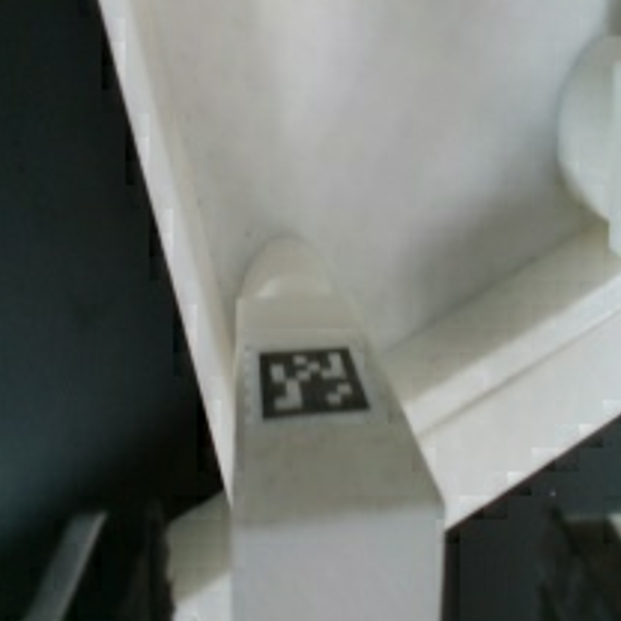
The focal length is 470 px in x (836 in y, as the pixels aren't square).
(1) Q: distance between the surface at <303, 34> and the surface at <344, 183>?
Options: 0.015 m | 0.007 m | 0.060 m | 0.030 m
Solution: 0.030 m
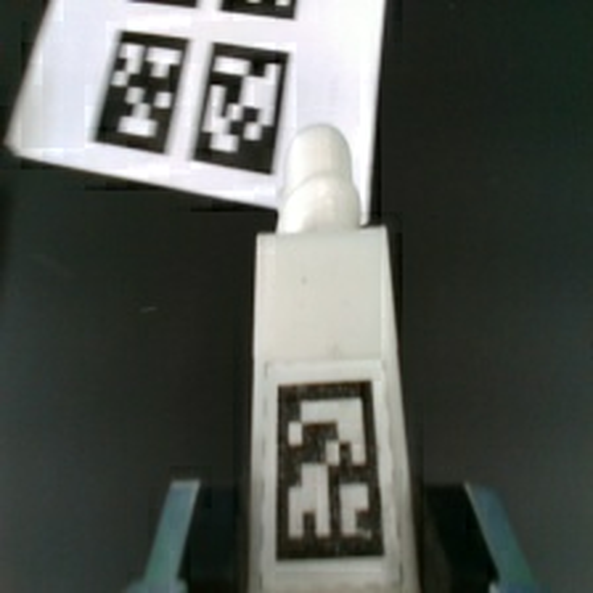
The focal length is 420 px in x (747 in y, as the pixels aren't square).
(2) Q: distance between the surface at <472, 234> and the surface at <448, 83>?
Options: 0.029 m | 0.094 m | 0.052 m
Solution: 0.052 m
